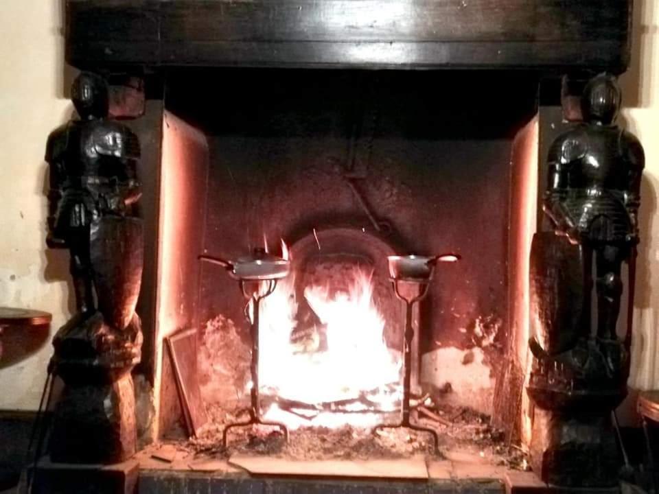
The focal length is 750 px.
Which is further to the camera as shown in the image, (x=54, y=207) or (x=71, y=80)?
(x=71, y=80)

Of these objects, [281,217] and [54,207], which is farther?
[281,217]

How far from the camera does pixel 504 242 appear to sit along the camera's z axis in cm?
253

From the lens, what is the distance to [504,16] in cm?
202

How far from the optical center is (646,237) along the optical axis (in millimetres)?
2381

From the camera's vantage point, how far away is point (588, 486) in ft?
6.29

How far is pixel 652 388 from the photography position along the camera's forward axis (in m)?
2.38

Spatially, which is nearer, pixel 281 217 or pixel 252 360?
pixel 252 360

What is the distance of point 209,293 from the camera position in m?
2.61

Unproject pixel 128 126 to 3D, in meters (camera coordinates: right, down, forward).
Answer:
(-0.58, -0.35, 2.19)

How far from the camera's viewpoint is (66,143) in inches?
81.0

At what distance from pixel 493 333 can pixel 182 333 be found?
3.37 feet

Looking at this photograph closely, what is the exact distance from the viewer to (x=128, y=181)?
6.81 ft

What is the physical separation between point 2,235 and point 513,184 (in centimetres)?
171

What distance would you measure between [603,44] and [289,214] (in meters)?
1.14

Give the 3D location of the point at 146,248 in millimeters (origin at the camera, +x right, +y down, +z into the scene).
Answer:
(-534, 5, 2199)

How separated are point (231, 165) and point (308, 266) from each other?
0.44m

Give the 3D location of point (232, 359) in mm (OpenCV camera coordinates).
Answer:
(-334, 386, 2586)

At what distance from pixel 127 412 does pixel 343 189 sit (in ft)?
3.41

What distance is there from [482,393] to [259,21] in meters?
1.40

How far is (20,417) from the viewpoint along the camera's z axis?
2.49m
